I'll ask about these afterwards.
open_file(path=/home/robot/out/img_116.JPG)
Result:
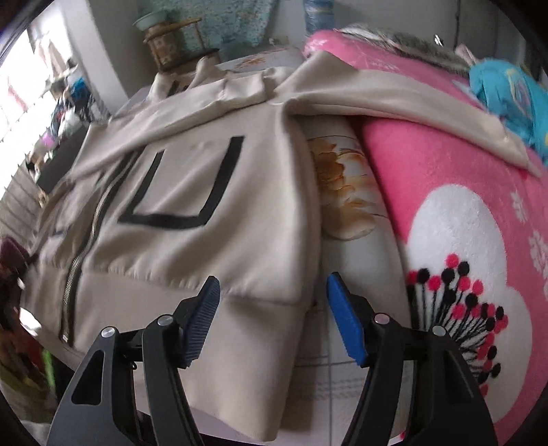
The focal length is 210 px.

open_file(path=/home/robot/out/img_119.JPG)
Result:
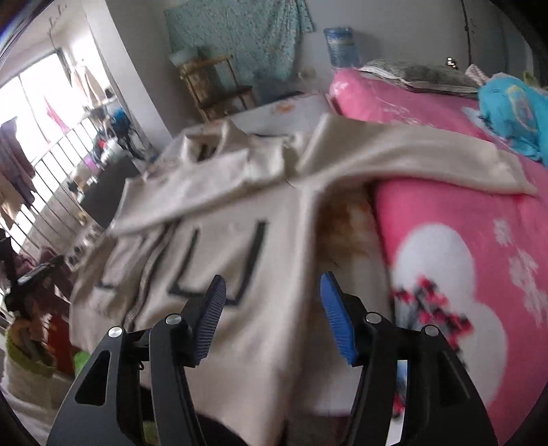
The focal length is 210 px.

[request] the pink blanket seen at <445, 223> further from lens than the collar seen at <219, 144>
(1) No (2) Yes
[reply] (1)
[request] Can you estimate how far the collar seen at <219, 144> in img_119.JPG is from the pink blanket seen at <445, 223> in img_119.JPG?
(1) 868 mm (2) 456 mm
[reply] (2)
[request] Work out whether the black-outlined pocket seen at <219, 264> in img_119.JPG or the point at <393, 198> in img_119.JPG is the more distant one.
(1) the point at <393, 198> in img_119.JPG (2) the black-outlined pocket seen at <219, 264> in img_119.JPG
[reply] (2)
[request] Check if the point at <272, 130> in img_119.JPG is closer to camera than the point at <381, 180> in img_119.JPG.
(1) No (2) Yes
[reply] (1)
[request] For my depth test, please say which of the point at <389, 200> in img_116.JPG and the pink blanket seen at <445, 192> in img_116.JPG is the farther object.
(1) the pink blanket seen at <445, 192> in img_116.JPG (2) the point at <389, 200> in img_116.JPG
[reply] (2)
